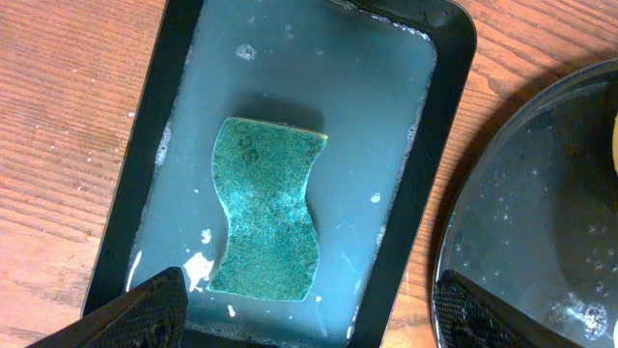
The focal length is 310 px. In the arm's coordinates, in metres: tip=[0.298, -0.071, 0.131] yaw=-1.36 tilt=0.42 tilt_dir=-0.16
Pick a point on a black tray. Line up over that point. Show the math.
Black tray: at (418, 184)
Where the gripper would land: (282, 215)
Gap right in the picture ≈ 0.100 m
Gap up in the picture ≈ 0.018 m
Picture right, in the arm's axes = (cos(yaw), sin(yaw)) = (cos(-1.36), sin(-1.36)) = (0.209, -0.978)
Picture up, in the arm's axes = (-sin(yaw), cos(yaw)) = (0.978, 0.209)
Move = gap right × picture right + gap up × picture up = 0.100 × (0.209, -0.978) + 0.018 × (0.978, 0.209) = (0.039, -0.094) m
Target = tip + move = (0.298, -0.071) + (0.039, -0.094) = (0.337, -0.165) m
Length of the move = √(0.039² + (-0.094)²) = 0.102 m
Lined up already (within 0.02 m)? 0.102 ≥ 0.02, so no
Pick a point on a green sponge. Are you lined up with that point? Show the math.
Green sponge: at (268, 207)
Where the gripper would land: (282, 215)
Gap right in the picture ≈ -0.009 m
Gap up in the picture ≈ 0.005 m
Picture right, in the arm's axes = (cos(yaw), sin(yaw)) = (cos(-1.36), sin(-1.36)) = (0.209, -0.978)
Picture up, in the arm's axes = (-sin(yaw), cos(yaw)) = (0.978, 0.209)
Move = gap right × picture right + gap up × picture up = -0.009 × (0.209, -0.978) + 0.005 × (0.978, 0.209) = (0.003, 0.010) m
Target = tip + move = (0.298, -0.071) + (0.003, 0.010) = (0.301, -0.061) m
Length of the move = √(0.003² + 0.010²) = 0.010 m
Lined up (within 0.02 m)? 0.010 < 0.02, so yes
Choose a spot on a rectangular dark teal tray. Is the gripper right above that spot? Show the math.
Rectangular dark teal tray: at (439, 145)
Where the gripper would land: (282, 215)
Gap right in the picture ≈ 0.110 m
Gap up in the picture ≈ 0.046 m
Picture right, in the arm's axes = (cos(yaw), sin(yaw)) = (cos(-1.36), sin(-1.36)) = (0.209, -0.978)
Picture up, in the arm's axes = (-sin(yaw), cos(yaw)) = (0.978, 0.209)
Move = gap right × picture right + gap up × picture up = 0.110 × (0.209, -0.978) + 0.046 × (0.978, 0.209) = (0.068, -0.098) m
Target = tip + move = (0.298, -0.071) + (0.068, -0.098) = (0.366, -0.169) m
Length of the move = √(0.068² + (-0.098)²) = 0.119 m
Lined up (within 0.02 m)? 0.119 ≥ 0.02, so no
